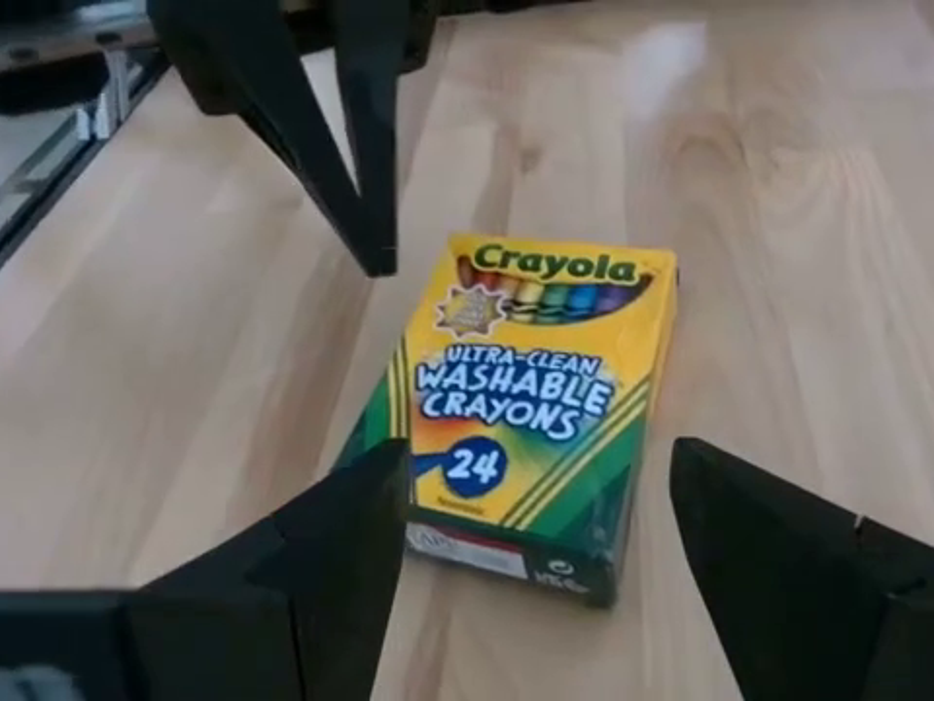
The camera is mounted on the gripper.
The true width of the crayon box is 7.2 cm.
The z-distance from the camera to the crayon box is 16.5 cm.
